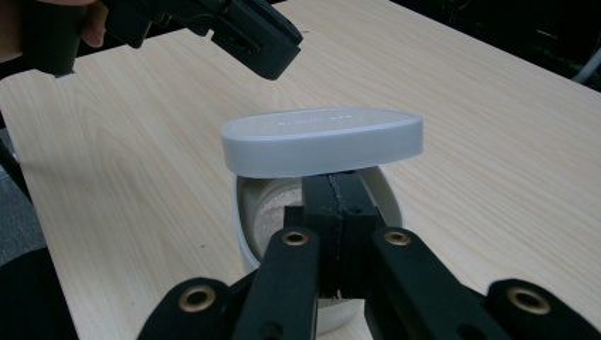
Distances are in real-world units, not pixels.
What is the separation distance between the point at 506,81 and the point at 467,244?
0.28 meters

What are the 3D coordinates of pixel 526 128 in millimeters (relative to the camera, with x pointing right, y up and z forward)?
(257, 47, 346)

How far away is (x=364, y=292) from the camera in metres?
0.08

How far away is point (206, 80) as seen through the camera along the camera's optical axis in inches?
14.70

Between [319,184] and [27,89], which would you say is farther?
[27,89]

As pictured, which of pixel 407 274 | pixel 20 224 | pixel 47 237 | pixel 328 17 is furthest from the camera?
pixel 20 224

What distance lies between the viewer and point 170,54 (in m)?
0.41

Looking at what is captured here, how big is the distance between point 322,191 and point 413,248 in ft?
0.10

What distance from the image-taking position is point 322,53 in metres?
0.43

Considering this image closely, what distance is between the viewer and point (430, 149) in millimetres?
315

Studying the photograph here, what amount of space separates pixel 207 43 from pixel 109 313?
35.6cm

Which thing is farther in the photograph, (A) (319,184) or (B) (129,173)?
(B) (129,173)

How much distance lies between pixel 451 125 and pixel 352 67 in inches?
5.84

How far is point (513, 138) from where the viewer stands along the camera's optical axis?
0.33 metres

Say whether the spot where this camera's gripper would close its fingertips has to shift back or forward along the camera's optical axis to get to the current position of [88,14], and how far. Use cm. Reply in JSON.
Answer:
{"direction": "forward", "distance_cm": 5.0}

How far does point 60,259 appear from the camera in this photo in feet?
0.72

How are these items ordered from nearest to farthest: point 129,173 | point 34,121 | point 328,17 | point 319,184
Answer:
1. point 319,184
2. point 129,173
3. point 34,121
4. point 328,17

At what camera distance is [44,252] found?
29.9cm

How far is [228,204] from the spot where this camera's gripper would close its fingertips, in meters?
0.16

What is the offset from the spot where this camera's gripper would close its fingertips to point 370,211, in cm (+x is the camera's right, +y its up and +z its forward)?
(0.8, -0.4, -3.8)

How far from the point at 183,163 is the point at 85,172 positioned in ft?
0.28

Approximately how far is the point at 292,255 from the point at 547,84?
497 millimetres

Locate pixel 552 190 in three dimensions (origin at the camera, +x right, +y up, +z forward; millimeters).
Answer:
(238, -20, 288)

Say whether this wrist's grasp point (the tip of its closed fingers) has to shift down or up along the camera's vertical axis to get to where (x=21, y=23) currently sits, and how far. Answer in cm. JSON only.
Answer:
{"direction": "up", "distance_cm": 8.3}

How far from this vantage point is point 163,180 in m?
0.27

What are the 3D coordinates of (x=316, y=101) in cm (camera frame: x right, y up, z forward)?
(2.0, 7.9, 35.7)

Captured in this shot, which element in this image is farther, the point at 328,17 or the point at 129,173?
the point at 328,17
